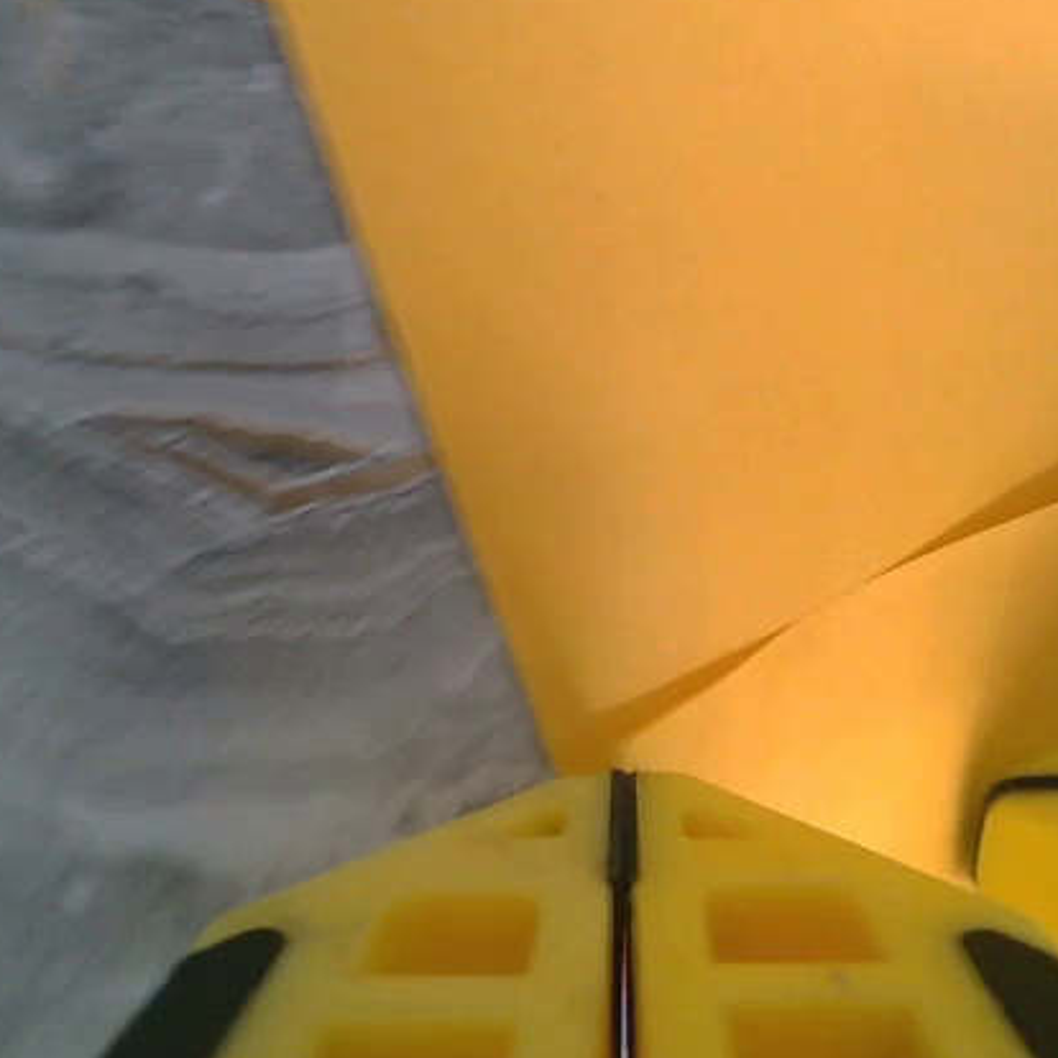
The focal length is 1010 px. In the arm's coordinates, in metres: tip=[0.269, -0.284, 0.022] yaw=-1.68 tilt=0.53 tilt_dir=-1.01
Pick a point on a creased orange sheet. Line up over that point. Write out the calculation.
Creased orange sheet: at (775, 177)
Where the gripper would land: (590, 796)
Error right in the image ≈ 0.020 m
Error up in the image ≈ 0.060 m
Image right, in the arm's axes = (cos(yaw), sin(yaw)) = (cos(-1.68), sin(-1.68)) = (-0.109, -0.994)
Image up, in the arm's axes = (-sin(yaw), cos(yaw)) = (0.994, -0.109)
Move = error right · image right + error up · image up = 0.020 · (-0.109, -0.994) + 0.060 · (0.994, -0.109) = (0.057, -0.026) m
Target = tip + move = (0.269, -0.284) + (0.057, -0.026) = (0.326, -0.310) m
Distance to move = √(0.057² + (-0.026)²) = 0.063 m
Lined up already (within 0.02 m)? 0.063 ≥ 0.02, so no
